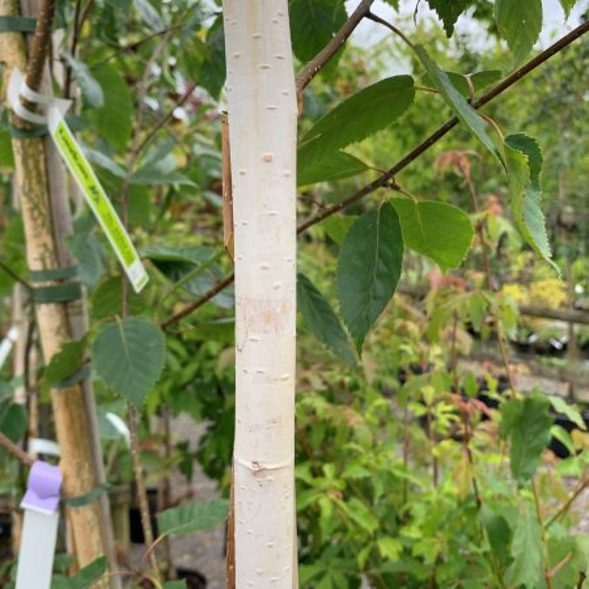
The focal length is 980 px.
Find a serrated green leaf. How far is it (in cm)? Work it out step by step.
Pixel: (369, 268)
Endpoints: (356, 347), (384, 203)
Size in pixels = sqrt((384 - 356)^2 + (347 - 203)^2) = 147 px
True size: about 7.5 cm
Depth = focal length * true size / size in pixels = 980 * 7.5 / 147 = 50.0 cm
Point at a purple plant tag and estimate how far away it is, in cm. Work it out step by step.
Pixel: (42, 488)
Endpoints: (38, 511), (46, 462)
Size in pixels = sqrt((46 - 38)^2 + (511 - 462)^2) = 50 px
True size: about 3.1 cm
Depth = focal length * true size / size in pixels = 980 * 3.1 / 50 = 60.8 cm
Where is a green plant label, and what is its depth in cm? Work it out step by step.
Pixel: (97, 199)
Endpoints: (50, 107), (144, 285)
Size in pixels = sqrt((144 - 50)^2 + (285 - 107)^2) = 201 px
True size: about 12.5 cm
Depth = focal length * true size / size in pixels = 980 * 12.5 / 201 = 60.9 cm
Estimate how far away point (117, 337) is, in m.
0.627
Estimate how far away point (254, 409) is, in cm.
42.6
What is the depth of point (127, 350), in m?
0.620
